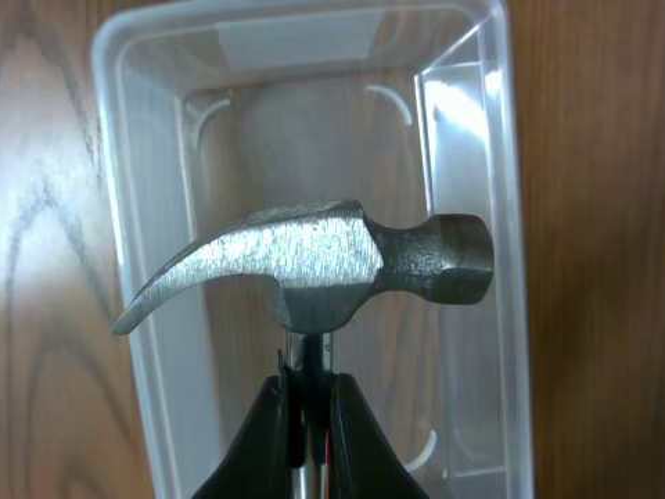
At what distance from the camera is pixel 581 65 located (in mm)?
312

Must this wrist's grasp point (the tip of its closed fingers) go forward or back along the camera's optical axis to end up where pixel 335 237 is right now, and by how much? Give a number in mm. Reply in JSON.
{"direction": "back", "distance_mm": 18}

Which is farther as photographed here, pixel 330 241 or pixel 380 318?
pixel 380 318

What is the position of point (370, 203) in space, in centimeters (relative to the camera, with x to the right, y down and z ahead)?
(2.5, -3.2, 30.9)

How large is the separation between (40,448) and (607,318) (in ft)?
1.37

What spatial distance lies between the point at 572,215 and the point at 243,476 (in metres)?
0.32

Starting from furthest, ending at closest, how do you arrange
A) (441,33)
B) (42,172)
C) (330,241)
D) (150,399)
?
(42,172) > (441,33) > (150,399) > (330,241)

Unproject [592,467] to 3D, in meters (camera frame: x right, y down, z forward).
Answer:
(0.193, 0.163, 0.347)

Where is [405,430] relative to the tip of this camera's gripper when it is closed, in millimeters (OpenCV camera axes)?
(58, 96, 234)

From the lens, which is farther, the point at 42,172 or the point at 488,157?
the point at 42,172

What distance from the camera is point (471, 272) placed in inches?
3.13

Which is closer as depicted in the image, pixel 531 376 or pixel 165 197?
pixel 165 197

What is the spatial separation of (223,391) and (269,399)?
0.831 ft

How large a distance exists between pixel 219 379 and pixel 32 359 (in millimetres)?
132

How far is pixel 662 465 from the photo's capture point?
0.35 m

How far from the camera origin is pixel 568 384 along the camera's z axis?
0.34 meters

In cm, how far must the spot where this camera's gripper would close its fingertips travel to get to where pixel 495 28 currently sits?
18.7

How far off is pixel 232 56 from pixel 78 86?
0.12m

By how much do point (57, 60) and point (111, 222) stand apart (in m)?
0.11

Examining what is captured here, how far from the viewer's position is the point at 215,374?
0.31m

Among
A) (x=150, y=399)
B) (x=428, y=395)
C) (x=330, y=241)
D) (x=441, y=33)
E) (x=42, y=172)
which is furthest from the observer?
(x=428, y=395)

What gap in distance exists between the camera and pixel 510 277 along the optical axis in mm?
225

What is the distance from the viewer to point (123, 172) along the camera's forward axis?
0.675 feet

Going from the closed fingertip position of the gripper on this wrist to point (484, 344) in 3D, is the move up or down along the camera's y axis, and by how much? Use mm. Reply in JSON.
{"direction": "down", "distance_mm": 34}

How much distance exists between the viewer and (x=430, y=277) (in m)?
0.08

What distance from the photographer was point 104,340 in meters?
0.30

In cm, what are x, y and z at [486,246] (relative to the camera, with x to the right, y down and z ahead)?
(2.8, -0.1, 8.3)
